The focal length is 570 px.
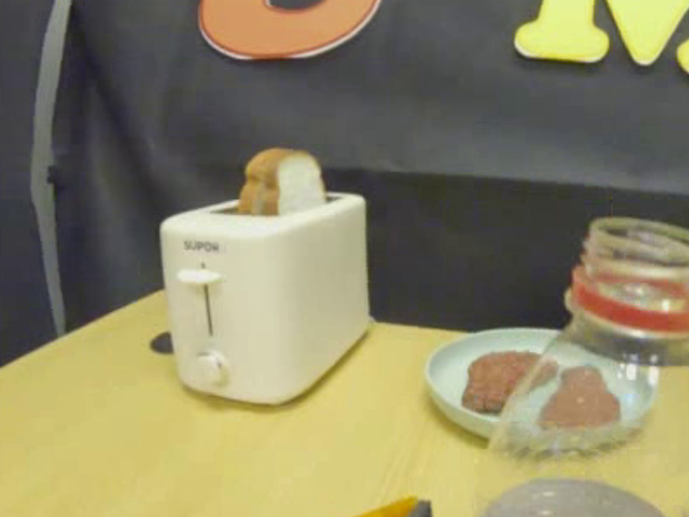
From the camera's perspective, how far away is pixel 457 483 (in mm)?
313

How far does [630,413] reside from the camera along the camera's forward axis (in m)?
0.10

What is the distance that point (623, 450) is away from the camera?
98 millimetres

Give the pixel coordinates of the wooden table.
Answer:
(54, 495)

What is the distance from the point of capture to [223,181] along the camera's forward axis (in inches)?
29.85

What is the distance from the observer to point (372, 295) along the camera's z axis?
689 mm

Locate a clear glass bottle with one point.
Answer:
(592, 458)

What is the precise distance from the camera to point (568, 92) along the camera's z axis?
593 millimetres

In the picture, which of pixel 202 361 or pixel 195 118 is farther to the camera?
pixel 195 118

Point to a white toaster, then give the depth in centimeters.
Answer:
(262,295), 40.4 centimeters

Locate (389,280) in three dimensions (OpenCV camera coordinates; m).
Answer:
(0.053, 0.029, 0.681)

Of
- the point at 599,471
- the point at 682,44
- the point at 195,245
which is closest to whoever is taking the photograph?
the point at 599,471

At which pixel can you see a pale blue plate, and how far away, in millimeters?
(462, 365), 440 millimeters

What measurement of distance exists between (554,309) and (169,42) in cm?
68.7

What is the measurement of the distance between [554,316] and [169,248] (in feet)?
1.44

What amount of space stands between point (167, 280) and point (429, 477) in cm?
25.3

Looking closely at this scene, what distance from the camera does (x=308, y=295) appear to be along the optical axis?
0.45 meters

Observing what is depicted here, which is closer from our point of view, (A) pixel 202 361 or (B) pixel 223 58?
(A) pixel 202 361

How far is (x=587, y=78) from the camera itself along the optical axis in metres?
0.58

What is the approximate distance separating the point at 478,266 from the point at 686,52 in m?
0.39

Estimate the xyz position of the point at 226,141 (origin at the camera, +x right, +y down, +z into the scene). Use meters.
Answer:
(-0.169, -0.175, 0.747)
